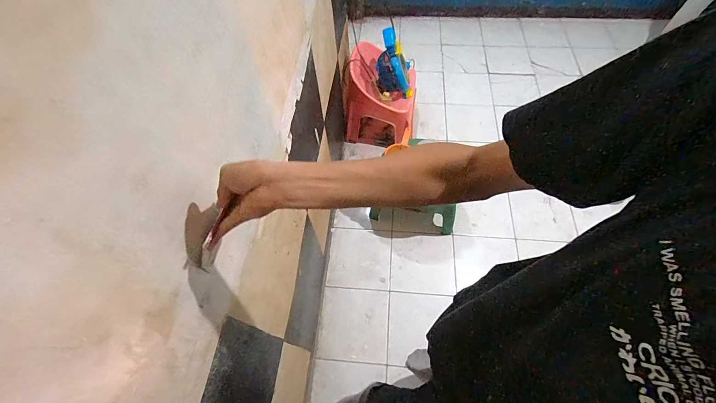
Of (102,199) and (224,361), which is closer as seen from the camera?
(102,199)

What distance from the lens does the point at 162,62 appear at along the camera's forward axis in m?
0.341

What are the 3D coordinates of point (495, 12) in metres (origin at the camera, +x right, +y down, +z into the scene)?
(1.016, -1.397, 2.329)

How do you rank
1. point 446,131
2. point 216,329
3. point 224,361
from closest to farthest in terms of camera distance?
point 216,329 < point 224,361 < point 446,131

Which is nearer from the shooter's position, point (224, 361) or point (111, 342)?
point (111, 342)

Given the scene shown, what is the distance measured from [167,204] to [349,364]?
3.692 feet

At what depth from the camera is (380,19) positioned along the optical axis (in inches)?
84.45

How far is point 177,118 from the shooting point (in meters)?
0.369

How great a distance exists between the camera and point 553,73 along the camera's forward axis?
195.4cm

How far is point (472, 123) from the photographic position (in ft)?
6.035

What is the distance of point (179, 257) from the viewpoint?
1.269 feet

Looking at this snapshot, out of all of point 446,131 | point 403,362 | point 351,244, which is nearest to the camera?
point 403,362

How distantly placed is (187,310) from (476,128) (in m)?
1.788

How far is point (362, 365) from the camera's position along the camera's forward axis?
1.255 meters

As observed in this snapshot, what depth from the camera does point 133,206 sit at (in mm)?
310

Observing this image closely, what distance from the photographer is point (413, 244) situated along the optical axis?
4.902 ft

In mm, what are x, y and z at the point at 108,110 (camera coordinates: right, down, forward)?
(-217, -79, 274)

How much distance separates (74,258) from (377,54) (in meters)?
1.492

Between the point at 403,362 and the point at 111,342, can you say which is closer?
the point at 111,342

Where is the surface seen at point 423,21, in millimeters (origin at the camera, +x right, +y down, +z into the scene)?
(459, -1253, 2191)

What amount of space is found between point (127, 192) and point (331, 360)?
116.5 cm

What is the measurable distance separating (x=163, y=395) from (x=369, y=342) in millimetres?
1036

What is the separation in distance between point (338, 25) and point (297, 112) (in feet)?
1.661
